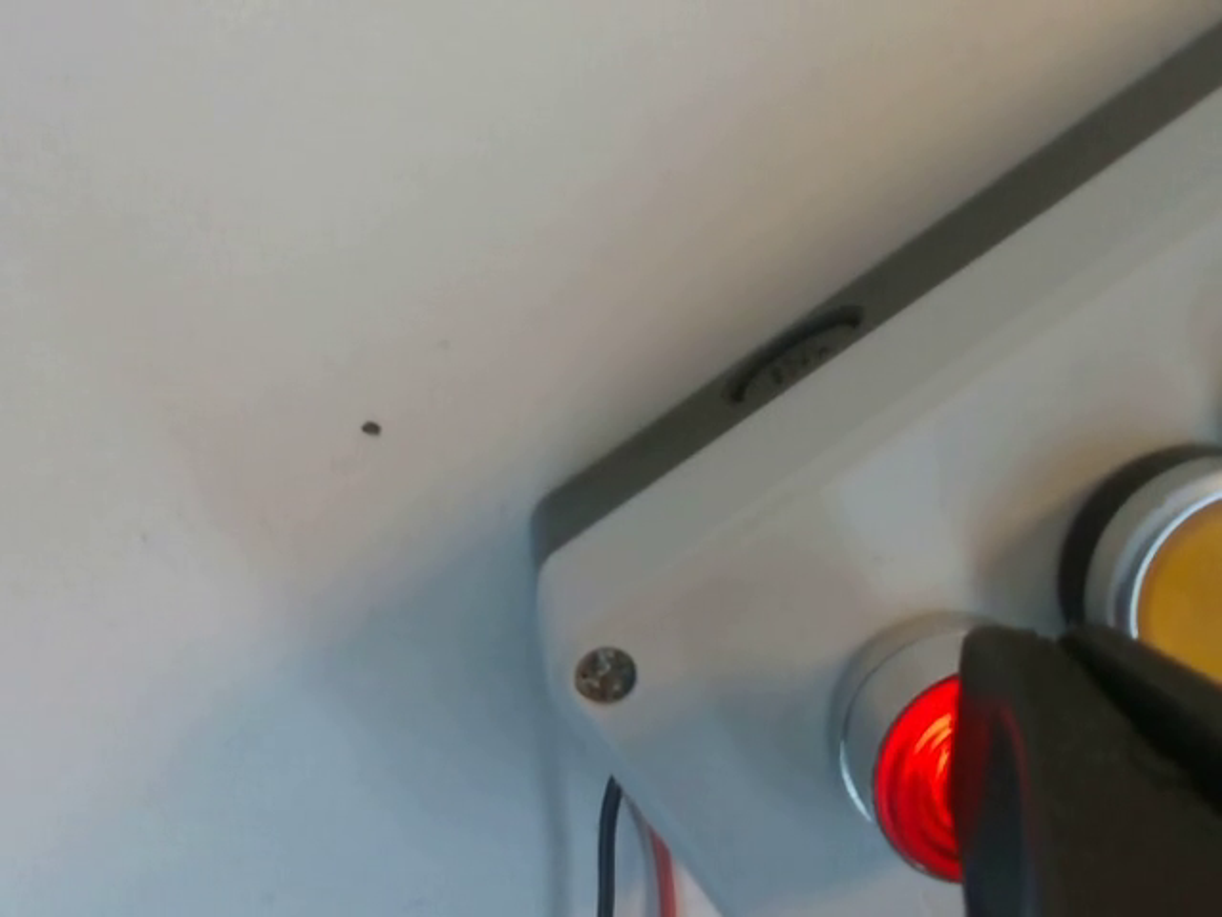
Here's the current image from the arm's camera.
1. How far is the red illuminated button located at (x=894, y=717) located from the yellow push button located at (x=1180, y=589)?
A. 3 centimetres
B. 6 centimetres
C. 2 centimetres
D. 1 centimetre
A. 3 centimetres
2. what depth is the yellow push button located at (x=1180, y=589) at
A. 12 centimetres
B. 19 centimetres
A. 12 centimetres
